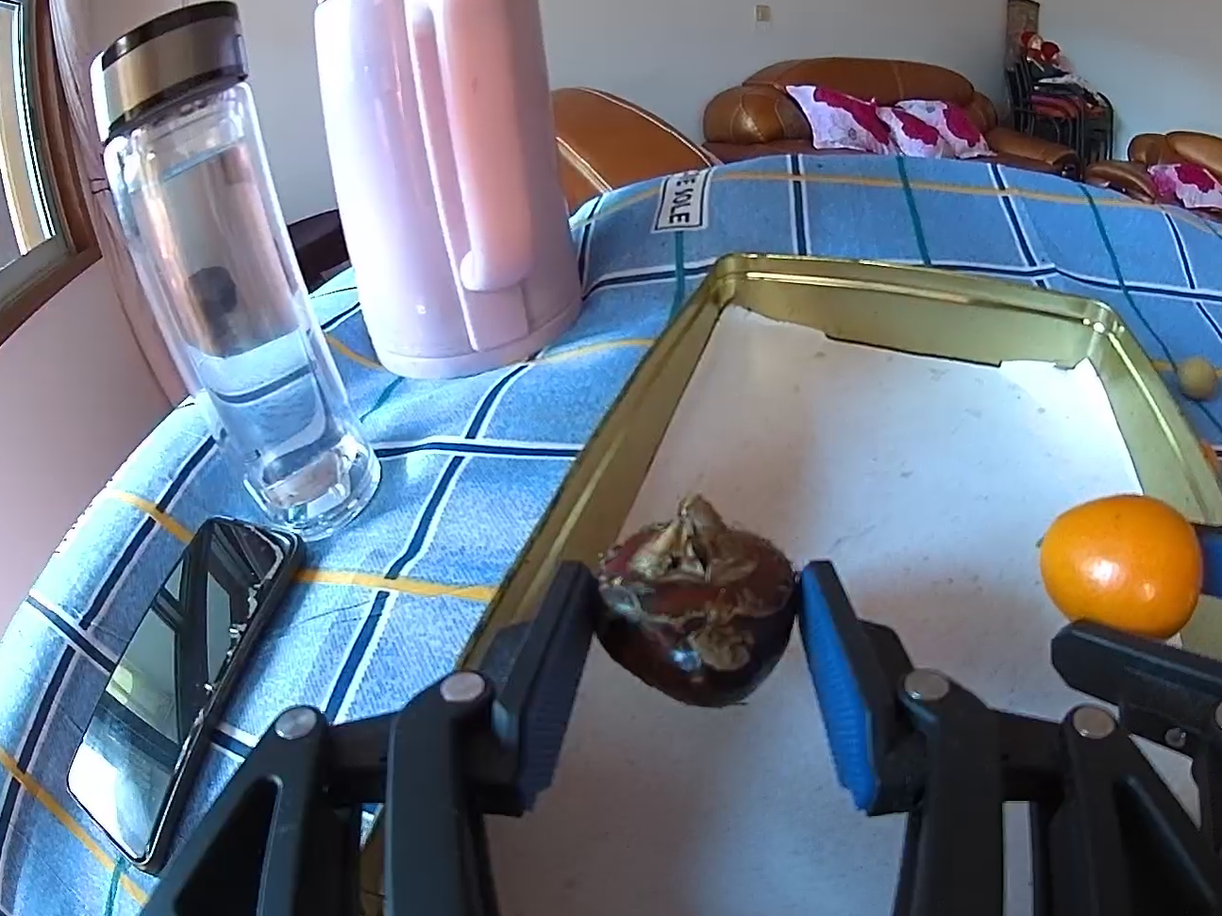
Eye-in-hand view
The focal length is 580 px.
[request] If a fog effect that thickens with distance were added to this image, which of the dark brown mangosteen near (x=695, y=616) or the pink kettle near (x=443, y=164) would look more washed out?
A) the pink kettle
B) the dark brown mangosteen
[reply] A
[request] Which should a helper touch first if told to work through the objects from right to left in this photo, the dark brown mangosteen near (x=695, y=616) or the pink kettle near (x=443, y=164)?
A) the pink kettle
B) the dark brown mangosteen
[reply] B
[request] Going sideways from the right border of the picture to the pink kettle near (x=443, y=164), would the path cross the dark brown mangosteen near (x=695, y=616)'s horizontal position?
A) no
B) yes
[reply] B
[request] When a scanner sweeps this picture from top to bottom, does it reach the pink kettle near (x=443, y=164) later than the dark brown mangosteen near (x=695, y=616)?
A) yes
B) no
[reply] B
